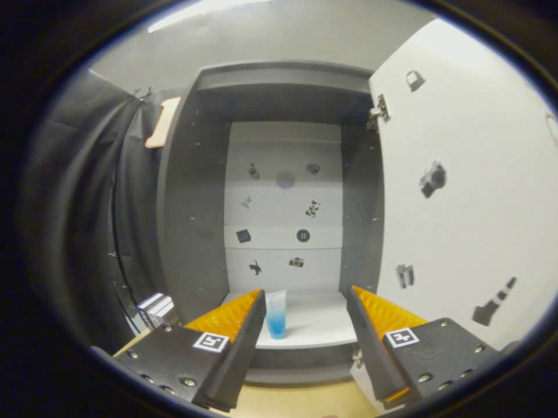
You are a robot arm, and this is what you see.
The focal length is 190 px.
which of point 468,216 and point 416,327 does the camera see from farther away
point 468,216
From the camera, how far is point 371,226 in inches? A rough figure will do.
14
Point 185,275 — depth in inches? A rough figure will do.
12
point 294,105 or point 374,235 nearer to camera
point 374,235
What distance separates point 366,194 from the camera in inches? A rough figure will do.
15
Estimate the true distance between point 185,275 and point 416,327. I need it in inches. A rough figure will do.
13
